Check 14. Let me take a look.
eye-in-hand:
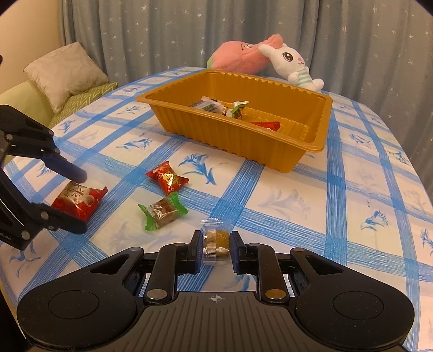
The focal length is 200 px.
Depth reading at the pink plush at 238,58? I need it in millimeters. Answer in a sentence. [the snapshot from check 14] The camera is 475 mm from the pink plush at 238,58.
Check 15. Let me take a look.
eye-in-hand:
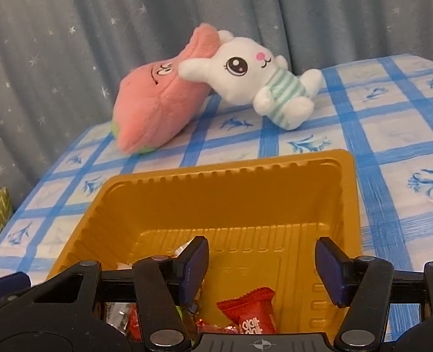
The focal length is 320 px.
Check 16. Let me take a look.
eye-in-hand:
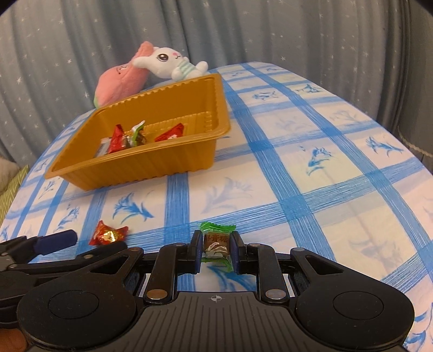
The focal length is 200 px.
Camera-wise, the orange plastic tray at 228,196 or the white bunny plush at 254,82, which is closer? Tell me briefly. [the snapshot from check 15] The orange plastic tray, I think.
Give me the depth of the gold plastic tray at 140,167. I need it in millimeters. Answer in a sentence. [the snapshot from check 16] Its depth is about 234 mm.
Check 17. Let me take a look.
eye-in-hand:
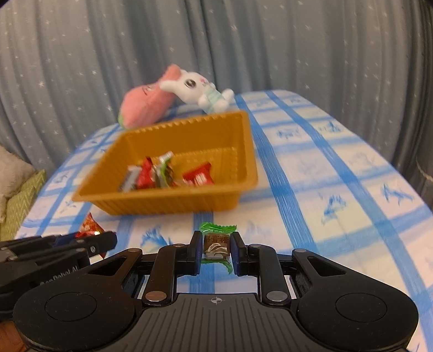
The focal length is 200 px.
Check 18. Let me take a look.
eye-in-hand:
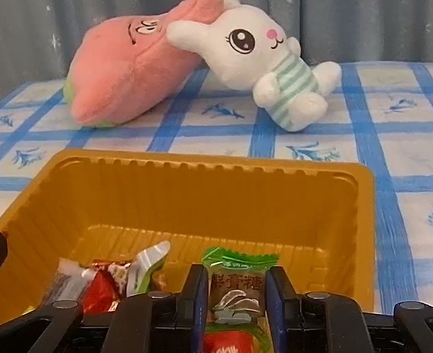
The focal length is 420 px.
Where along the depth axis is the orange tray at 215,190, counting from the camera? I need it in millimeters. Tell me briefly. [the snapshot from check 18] Maybe 332 mm.
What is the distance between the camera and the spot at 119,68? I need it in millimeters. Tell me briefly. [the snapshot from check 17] 672 mm from the camera.
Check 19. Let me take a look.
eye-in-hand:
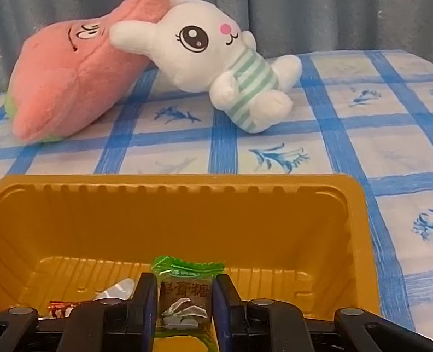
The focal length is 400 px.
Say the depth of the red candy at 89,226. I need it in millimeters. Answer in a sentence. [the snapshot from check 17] It's about 169 mm away.
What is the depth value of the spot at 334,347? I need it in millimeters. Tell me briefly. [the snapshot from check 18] Looks like 72 mm.
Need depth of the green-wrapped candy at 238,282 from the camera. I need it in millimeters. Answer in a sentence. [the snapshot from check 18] Its depth is about 130 mm.
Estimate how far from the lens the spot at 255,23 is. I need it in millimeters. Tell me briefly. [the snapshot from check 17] About 625 mm from the camera.
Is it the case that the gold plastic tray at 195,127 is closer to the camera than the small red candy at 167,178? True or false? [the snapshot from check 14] False.
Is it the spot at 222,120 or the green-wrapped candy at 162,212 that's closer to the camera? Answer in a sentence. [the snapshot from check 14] It looks like the green-wrapped candy at 162,212 is nearer.
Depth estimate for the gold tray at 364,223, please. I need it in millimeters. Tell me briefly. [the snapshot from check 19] Looks like 219 mm.
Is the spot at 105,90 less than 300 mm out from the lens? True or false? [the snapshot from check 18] False.
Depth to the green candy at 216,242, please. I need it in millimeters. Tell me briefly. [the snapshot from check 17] Around 128 mm.
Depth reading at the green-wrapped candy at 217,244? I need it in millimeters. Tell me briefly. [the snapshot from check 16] 128 mm.
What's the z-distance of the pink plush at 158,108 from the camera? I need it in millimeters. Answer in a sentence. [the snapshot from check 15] The pink plush at 158,108 sits about 471 mm away.
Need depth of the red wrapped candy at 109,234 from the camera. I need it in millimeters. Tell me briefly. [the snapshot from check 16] About 182 mm.
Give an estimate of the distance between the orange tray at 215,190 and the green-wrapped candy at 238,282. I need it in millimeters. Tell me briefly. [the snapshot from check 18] ~203 mm
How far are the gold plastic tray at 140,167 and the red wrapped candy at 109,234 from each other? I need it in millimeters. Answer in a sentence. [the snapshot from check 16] I get 90 mm.
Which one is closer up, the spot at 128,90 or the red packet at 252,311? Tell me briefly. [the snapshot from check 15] The red packet at 252,311.
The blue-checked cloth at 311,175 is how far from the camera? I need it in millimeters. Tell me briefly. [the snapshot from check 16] Somewhere near 208 mm.
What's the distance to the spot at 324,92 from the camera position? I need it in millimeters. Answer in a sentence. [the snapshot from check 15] The depth is 516 mm.
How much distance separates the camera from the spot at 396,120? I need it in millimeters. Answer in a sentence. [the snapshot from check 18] It's 480 mm away.
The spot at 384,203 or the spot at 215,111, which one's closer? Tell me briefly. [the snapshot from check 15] Looks like the spot at 384,203.
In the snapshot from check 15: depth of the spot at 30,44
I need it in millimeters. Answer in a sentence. It's about 704 mm away.
